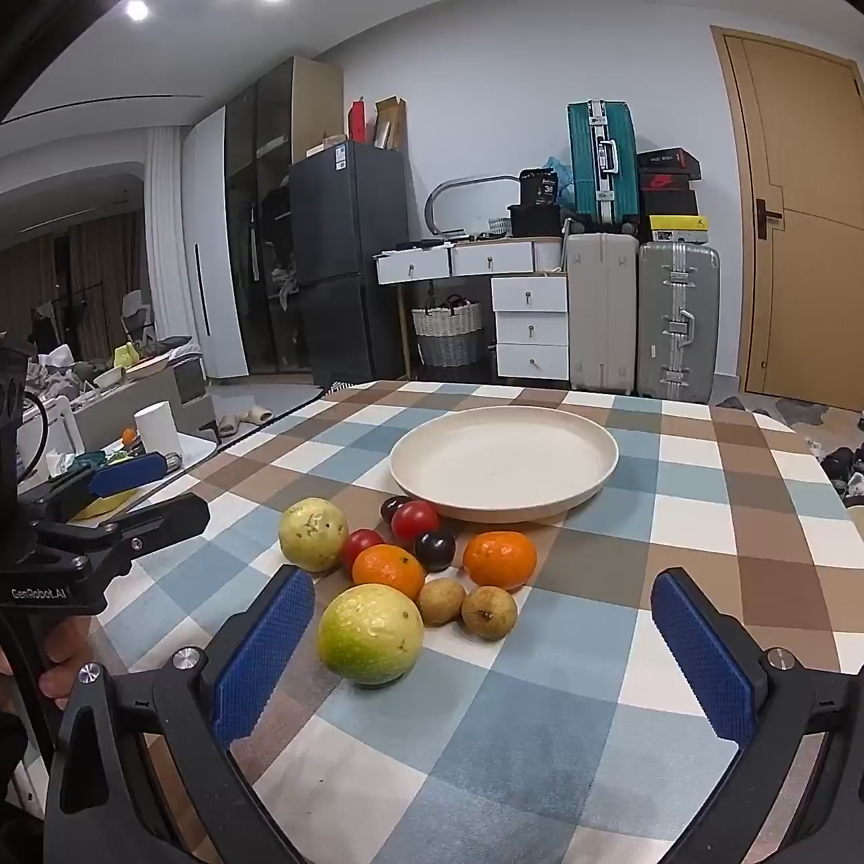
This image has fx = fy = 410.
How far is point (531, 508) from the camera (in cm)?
30.4
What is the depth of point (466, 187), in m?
2.436
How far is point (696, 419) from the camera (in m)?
0.505
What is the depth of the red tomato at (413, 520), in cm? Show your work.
Real span ~ 3.6 cm
Endpoints: (393, 531), (434, 509)
Span in the image = sqrt((434 - 393)**2 + (531 - 509)**2) = 47 px
Distance = focal length * real span / span in the image = 410 * 3.6 / 47 = 31.4 cm
